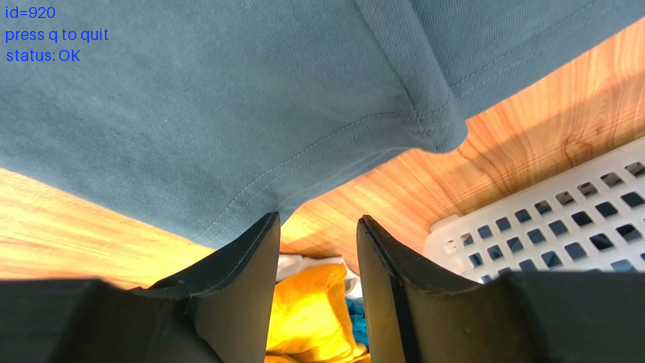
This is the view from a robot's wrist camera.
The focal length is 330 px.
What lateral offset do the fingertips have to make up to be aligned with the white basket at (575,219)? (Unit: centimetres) 12.6 right
